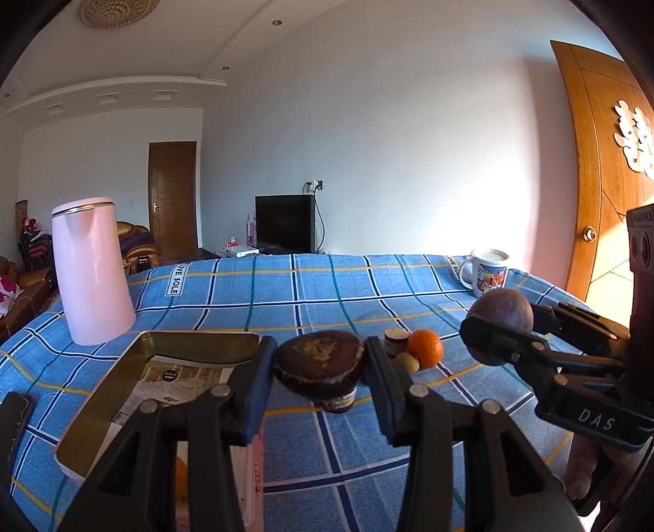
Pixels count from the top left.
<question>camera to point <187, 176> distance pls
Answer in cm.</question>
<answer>366.9 centimeters</answer>
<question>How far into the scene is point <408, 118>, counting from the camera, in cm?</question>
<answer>116.7 centimeters</answer>
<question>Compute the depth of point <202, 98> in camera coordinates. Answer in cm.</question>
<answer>293.7 centimeters</answer>
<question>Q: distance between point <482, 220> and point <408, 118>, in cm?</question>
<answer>72.0 centimeters</answer>
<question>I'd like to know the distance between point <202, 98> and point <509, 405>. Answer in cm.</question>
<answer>465.8 centimeters</answer>
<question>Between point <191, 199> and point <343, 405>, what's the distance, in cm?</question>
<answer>456.3 centimeters</answer>
